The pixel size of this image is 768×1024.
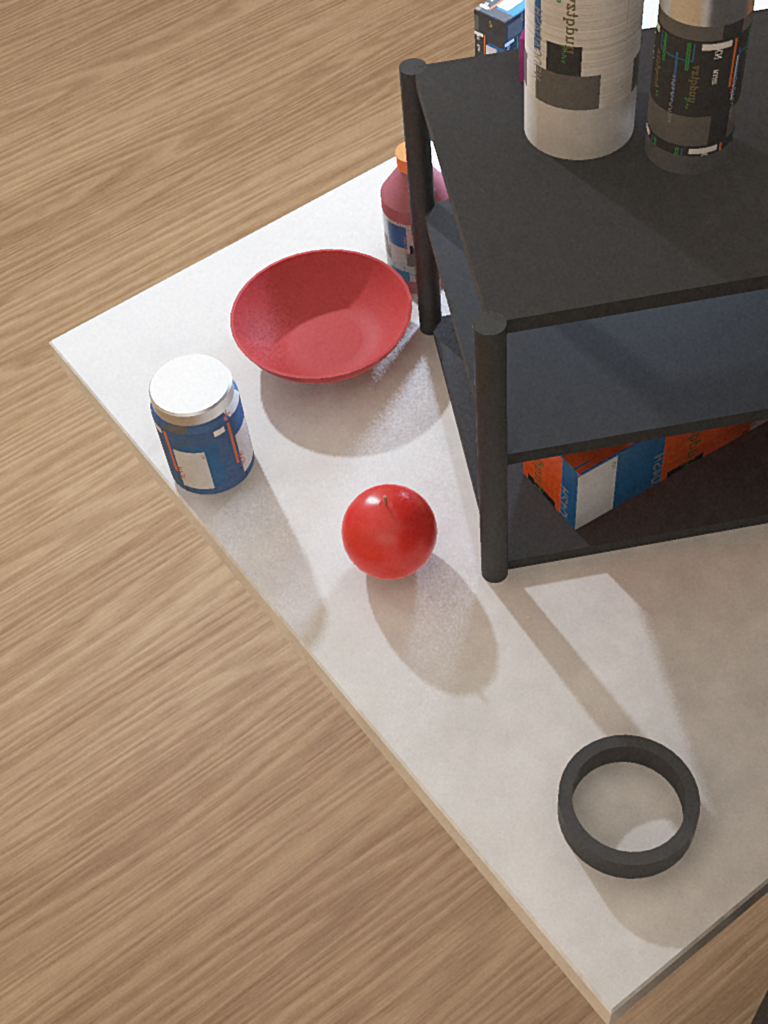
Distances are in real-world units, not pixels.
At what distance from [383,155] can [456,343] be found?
5.131 feet

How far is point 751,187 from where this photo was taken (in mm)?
862

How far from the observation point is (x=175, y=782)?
181.9 centimetres

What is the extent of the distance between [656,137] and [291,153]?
1875 mm

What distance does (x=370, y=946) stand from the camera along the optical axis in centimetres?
165.9

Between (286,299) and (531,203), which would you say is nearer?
(531,203)

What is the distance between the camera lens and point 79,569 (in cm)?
205.4

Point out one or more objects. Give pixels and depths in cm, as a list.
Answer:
- bowl (321,315): 120.4 cm

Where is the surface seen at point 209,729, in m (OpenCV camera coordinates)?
(-0.249, 0.311, 1.865)

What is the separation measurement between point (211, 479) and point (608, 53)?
45.6 cm

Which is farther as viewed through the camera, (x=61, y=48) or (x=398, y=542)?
(x=61, y=48)

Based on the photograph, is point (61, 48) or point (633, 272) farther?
point (61, 48)

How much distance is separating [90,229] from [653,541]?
180.9cm

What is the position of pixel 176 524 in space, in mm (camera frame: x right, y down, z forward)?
(-333, 20, 2093)

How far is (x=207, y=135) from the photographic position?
270.0 cm

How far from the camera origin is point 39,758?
1.86 m

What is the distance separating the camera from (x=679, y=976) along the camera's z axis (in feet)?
5.27

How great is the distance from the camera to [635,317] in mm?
979
